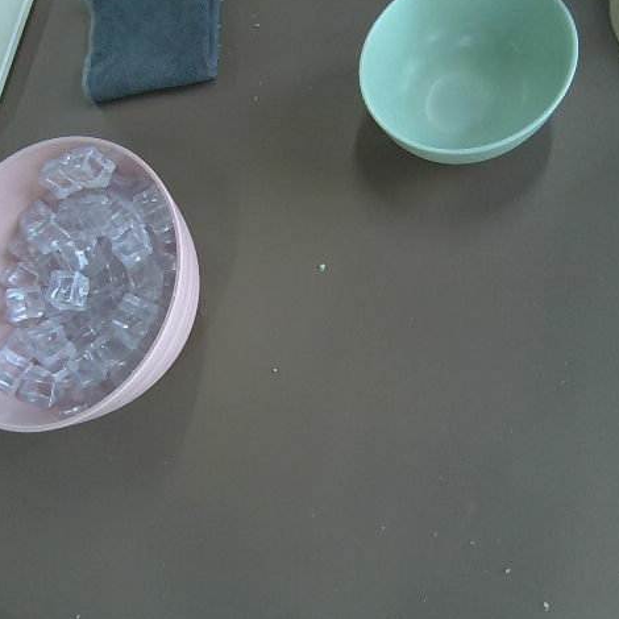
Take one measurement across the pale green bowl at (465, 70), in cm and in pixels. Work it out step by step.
Real span ≈ 13.0 cm
Edges: (360, 77), (572, 77)
Span in pixels = 572 - 360 = 212 px
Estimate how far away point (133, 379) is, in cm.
36.3
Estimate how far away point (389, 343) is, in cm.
41.7
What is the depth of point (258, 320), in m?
0.449
